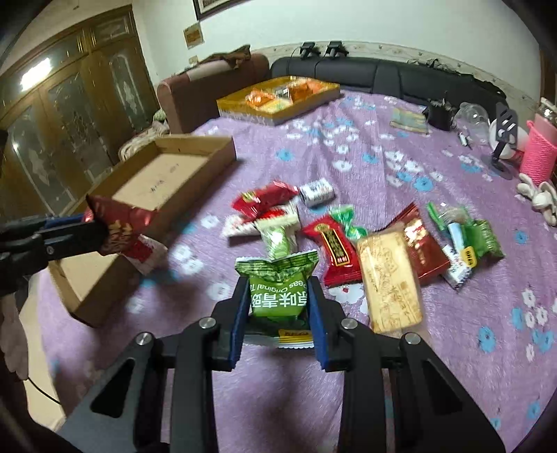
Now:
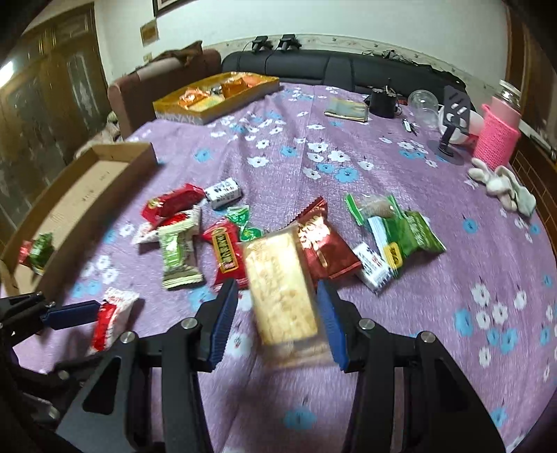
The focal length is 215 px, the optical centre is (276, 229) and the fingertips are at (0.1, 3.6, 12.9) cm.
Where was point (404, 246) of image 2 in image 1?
[478, 250]
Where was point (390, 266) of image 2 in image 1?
[467, 266]
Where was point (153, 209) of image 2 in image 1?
[248, 202]
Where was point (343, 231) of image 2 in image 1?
[432, 234]
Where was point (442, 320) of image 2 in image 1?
[503, 316]
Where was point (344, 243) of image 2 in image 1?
[437, 244]
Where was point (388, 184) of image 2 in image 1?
[457, 195]
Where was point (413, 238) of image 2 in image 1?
[485, 243]
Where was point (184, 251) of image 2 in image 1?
[291, 245]
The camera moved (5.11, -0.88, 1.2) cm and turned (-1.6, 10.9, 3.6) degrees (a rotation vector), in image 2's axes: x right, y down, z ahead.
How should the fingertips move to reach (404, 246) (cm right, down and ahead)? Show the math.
Match in image 1: (478, 250)
Lens distortion: large, but it has little effect on this depth
With the camera's turn undone = (478, 250) rotated by (1.6, -10.9, -3.6) degrees = (412, 232)
Parallax in y = 232 − 246 = -14 px
Pixels from centre = 232 − 229 = 3 px
Depth = (focal length × move down − pixels from centre × move ahead) / parallax = (215 × (-0.88) − 3 × 1.2) / (-14) = (-189.2 − 3.6) / (-14) = -192.8 / (-14) = 13.8 cm
Right of the camera ≈ 9.4 cm
Down from the camera ≈ 1.3 cm
From the fingertips = (right, down, depth) − fingertips = (9.4, 1.3, 13.8) − (0.1, 3.6, 12.9) = (9.3, -2.3, 0.9) cm
Between the fingers? no
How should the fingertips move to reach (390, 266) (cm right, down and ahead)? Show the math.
Match in image 1: (467, 266)
Lens distortion: too large to triangulate
Depth ≈ 13.5 cm
Right of the camera ≈ 8.0 cm
Down from the camera ≈ 2.6 cm
From the fingertips = (right, down, depth) − fingertips = (8.0, 2.6, 13.5) − (0.1, 3.6, 12.9) = (7.9, -1.0, 0.6) cm
Between the fingers? no
